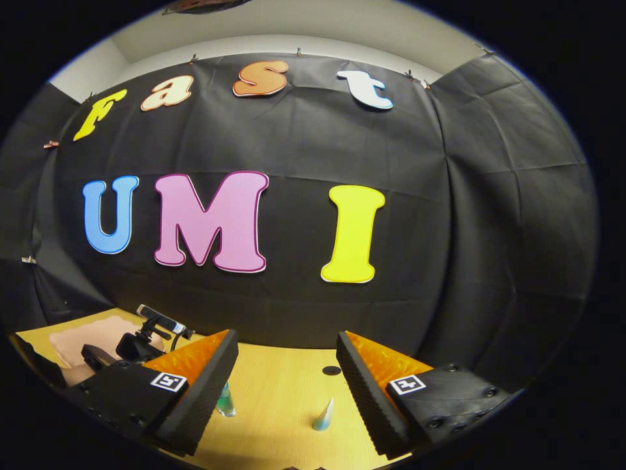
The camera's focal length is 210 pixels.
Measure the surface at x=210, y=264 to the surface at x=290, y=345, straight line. 16.1 inches
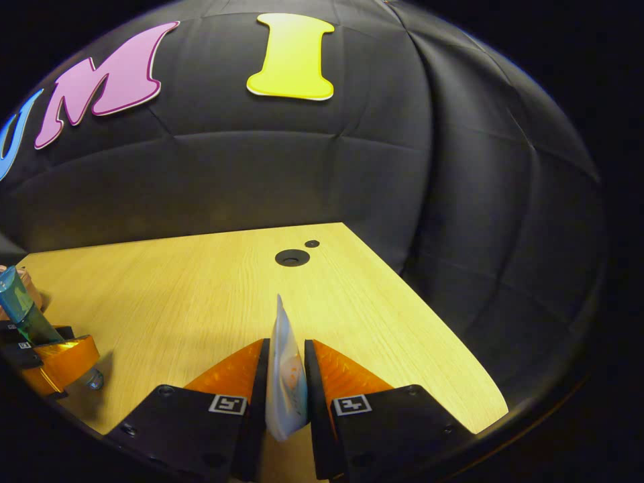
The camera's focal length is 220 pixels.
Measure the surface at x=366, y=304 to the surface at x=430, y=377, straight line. 5.1 inches
